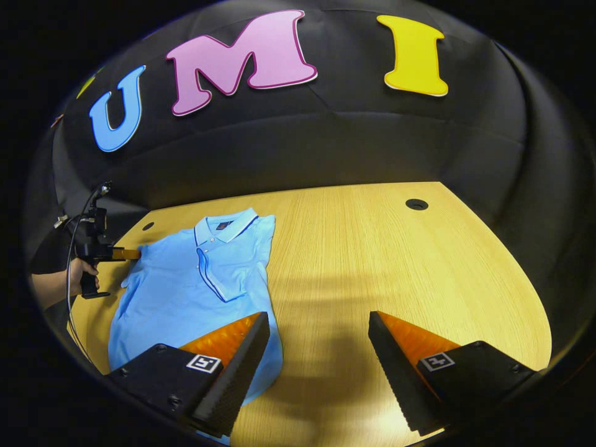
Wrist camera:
how much farther is the point at 442,127 compared to the point at 261,320
Answer in centimeters.
Answer: 22.7
If I'm looking through this camera, how far away is the shirt @ 191,292 in centimeters?
Answer: 29.3
Which has the larger distance to the camera, the point at 435,199 or the point at 217,334?
Answer: point at 435,199
am i right that the point at 369,364 is further from camera than the point at 268,120
True or false?
Answer: False.
what depth is the point at 295,109 at
Answer in centimeters.
Answer: 38.3
Checking: how far is the point at 369,364 from the shirt @ 191,292 in centimeters?
Answer: 29.9
